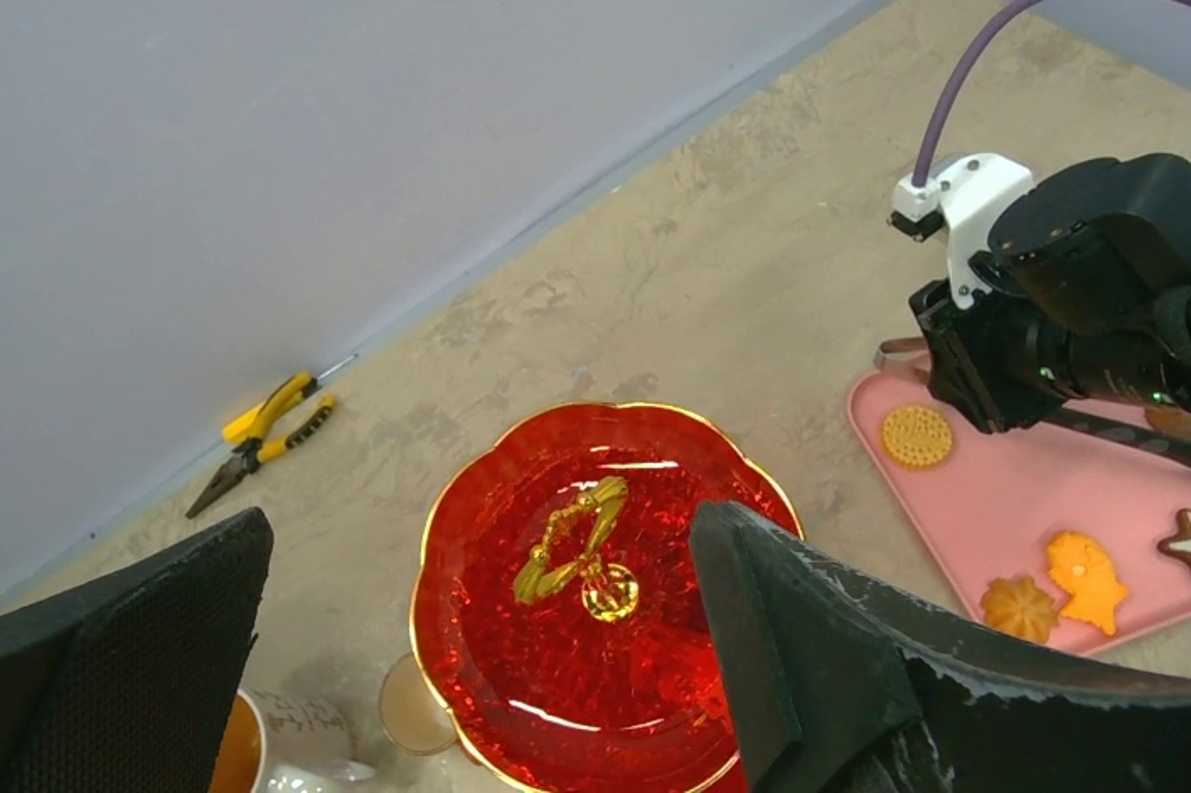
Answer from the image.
<question>Grasp planning: width of the round yellow biscuit @ (920, 440)?</question>
<answer>That'd be about 4.9 cm.</answer>
<question>between the round yellow biscuit @ (920, 440) and the gold handle @ (607, 581) which is further from camera</question>
<answer>The round yellow biscuit is more distant.</answer>
